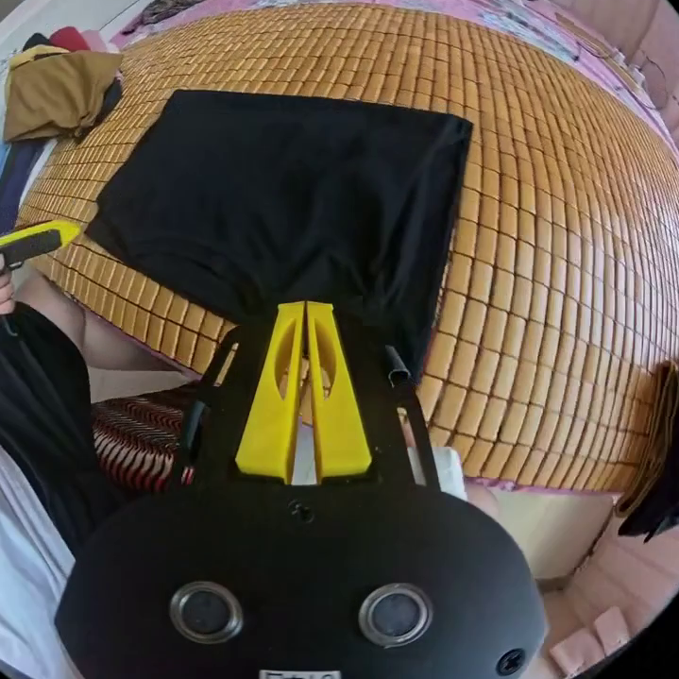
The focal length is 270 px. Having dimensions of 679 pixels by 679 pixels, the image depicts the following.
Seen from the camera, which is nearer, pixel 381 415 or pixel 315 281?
pixel 381 415

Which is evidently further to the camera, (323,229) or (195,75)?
(195,75)

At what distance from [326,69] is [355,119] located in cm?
15.0

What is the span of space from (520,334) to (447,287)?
89mm

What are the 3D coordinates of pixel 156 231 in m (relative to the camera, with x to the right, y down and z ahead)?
(-0.214, -0.123, 0.245)

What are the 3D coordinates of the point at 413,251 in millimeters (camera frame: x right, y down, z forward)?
(70, -79, 233)

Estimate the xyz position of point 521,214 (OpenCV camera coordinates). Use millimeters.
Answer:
(204, -126, 234)

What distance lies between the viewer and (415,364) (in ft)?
0.744

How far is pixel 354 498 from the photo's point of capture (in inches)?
2.05

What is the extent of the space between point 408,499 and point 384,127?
1.113 feet

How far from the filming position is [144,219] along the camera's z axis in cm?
24.7

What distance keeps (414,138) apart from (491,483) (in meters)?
0.376

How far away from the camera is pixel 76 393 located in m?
0.262

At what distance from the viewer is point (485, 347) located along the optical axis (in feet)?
0.759

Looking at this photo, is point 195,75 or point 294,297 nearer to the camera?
point 294,297

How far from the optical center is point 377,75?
26.1 cm

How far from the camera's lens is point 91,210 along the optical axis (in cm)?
26.6

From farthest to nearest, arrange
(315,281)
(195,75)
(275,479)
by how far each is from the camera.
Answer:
(195,75)
(315,281)
(275,479)

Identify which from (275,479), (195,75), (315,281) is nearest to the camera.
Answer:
(275,479)

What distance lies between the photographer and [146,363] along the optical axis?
20.81 inches

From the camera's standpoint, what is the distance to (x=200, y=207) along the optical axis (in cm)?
24.4

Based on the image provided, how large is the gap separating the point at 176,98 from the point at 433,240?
1.477ft

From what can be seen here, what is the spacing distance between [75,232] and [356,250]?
1.475 ft
